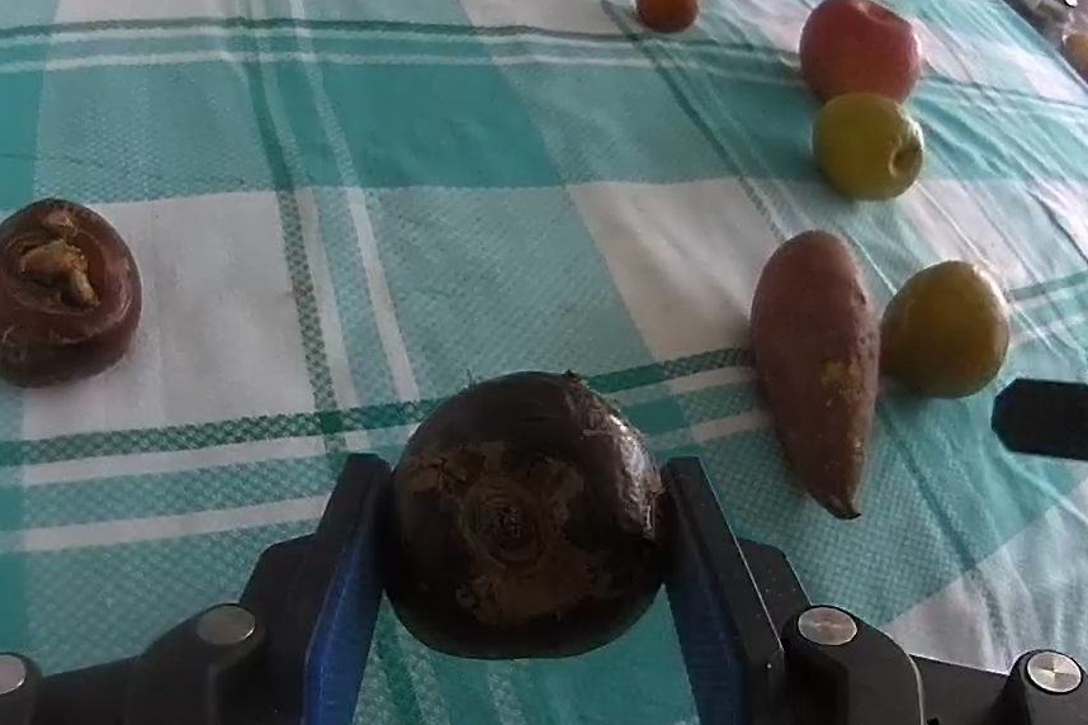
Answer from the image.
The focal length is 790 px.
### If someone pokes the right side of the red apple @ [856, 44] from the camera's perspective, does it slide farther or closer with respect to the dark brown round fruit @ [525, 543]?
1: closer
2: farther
1

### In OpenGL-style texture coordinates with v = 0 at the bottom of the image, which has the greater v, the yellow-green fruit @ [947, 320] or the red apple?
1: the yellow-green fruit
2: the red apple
2

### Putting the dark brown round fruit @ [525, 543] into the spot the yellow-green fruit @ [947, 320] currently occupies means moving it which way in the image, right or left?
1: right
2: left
1

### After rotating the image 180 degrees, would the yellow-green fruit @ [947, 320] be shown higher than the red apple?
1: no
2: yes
2

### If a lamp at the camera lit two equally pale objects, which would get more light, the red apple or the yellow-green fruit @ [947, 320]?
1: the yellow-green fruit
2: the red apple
1

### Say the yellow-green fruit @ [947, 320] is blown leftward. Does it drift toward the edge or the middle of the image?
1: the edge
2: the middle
2

